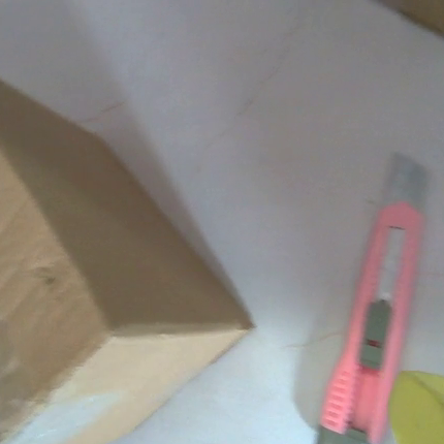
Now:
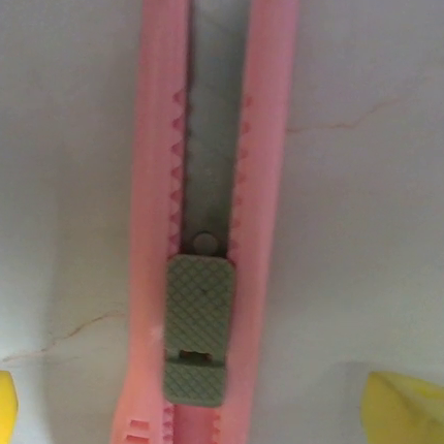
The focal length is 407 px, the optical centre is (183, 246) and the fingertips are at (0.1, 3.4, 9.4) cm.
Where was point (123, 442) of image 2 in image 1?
[333, 385]
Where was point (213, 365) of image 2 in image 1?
[379, 347]
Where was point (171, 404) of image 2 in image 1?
[360, 366]
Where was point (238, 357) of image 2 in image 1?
[387, 351]
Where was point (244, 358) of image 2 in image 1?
[390, 352]
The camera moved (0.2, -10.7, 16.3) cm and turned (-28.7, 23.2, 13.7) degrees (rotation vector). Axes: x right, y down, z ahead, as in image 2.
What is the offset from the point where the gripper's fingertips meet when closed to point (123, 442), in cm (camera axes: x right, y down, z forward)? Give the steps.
Match in image 1: (333, 385)
Lens distortion: small
Corrected for the turn = (333, 385) rotated by (28.7, -23.2, -13.7) degrees = (161, 156)
Parallax in y = 156 - 442 = -286 px
Pixels from centre = 156 - 246 = -90 px
Depth = (focal length * move down - pixels from centre * move ahead) / parallax = (407 * (-10.7) - (-90) * 16.3) / (-286) = (-4354.9 - (-1467)) / (-286) = -2887.9 / (-286) = 10.1 cm
Right of the camera = (x - centre x) * depth / focal length = (123 - 183) * 10.1 / 407 = -1.5 cm
Down from the camera = (y - centre y) * depth / focal length = (442 - 246) * 10.1 / 407 = 4.9 cm
Offset = (right, down, depth) - fingertips = (-1.5, 4.9, 10.1) - (0.1, 3.4, 9.4) = (-1.6, 1.5, 0.7) cm
Between the fingers? maybe
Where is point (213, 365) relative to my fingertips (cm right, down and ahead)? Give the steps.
Match in image 1: (379, 347)
Lens distortion: small
Corrected for the turn = (379, 347) rotated by (28.7, -23.2, -13.7) degrees = (194, 111)
Parallax in y = 111 - 365 = -254 px
Pixels from centre = 111 - 246 = -135 px
Depth = (focal length * move down - pixels from centre * move ahead) / parallax = (407 * (-10.7) - (-135) * 16.3) / (-254) = (-4354.9 - (-2200.5)) / (-254) = -2154.4 / (-254) = 8.5 cm
Right of the camera = (x - centre x) * depth / focal length = (213 - 183) * 8.5 / 407 = 0.6 cm
Down from the camera = (y - centre y) * depth / focal length = (365 - 246) * 8.5 / 407 = 2.5 cm
Offset = (right, down, depth) - fingertips = (0.6, 2.5, 8.5) - (0.1, 3.4, 9.4) = (0.5, -0.9, -0.9) cm
Between the fingers? maybe
